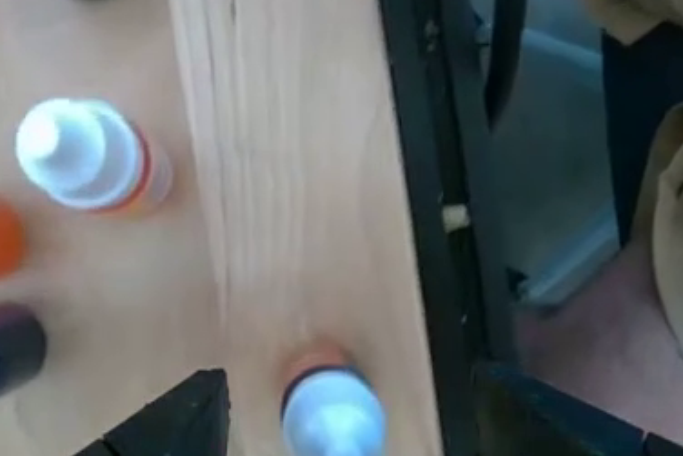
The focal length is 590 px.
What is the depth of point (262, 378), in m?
0.125
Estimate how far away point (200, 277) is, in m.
0.124
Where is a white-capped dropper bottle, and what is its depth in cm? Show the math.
Location: (91, 160)
Opposite edges: (57, 201), (127, 119)
Apparent size = sqrt((127 - 57)^2 + (201 - 119)^2) = 108 px
True size: about 1.7 cm
Depth = focal length * true size / apparent size = 590 * 1.7 / 108 = 9.3 cm
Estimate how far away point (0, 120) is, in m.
0.121
